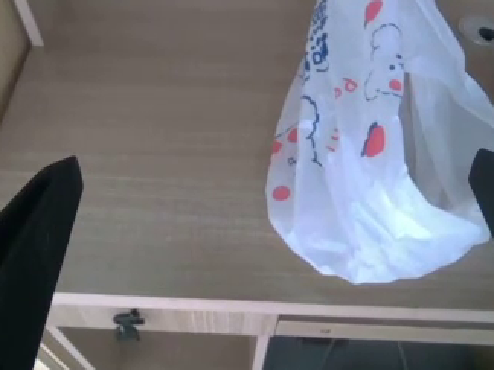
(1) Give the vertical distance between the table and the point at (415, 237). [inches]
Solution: 3.1
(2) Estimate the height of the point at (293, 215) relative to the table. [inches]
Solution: 1.8
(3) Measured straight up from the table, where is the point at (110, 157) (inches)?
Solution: 0.0
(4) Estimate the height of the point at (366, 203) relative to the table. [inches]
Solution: 3.6
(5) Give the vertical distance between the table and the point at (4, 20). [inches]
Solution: 2.2
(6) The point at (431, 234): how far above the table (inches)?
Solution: 3.3
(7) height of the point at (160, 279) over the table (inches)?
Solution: 0.0
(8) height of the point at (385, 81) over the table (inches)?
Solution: 5.7
